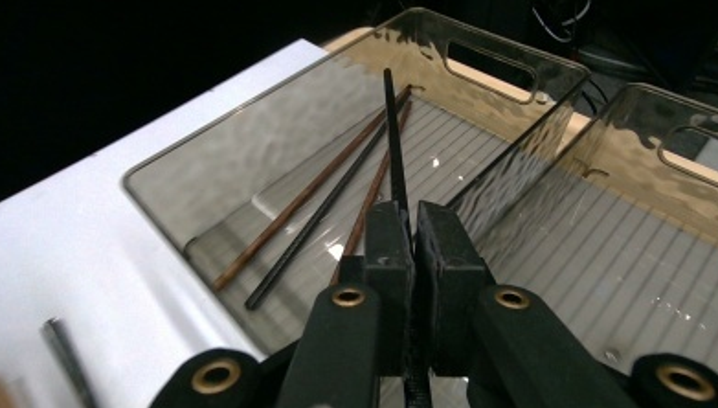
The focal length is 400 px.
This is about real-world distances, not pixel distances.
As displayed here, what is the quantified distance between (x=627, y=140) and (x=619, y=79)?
1302mm

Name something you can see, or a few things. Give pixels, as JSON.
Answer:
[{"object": "black chopstick", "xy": [395, 149]}]

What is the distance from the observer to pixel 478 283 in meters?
0.073

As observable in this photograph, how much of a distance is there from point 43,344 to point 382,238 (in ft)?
0.910

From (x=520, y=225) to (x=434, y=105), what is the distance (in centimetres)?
16.3

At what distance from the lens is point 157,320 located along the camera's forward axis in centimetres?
25.6

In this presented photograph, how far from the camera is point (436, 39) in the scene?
1.089 feet

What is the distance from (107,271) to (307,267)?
5.71 inches

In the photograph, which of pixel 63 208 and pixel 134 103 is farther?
pixel 134 103

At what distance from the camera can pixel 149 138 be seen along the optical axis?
1.219 feet

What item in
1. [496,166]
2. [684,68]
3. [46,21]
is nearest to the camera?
[496,166]

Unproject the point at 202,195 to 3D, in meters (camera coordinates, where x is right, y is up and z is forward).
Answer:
(-0.108, 0.006, 0.279)

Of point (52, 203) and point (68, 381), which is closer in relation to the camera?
point (68, 381)

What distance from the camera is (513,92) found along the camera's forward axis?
1.029 feet

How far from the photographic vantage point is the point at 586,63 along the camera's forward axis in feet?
4.491

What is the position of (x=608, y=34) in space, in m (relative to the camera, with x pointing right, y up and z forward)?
(0.874, 0.595, 1.368)

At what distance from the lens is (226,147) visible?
273 mm

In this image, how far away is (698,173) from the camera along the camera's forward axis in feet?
0.809
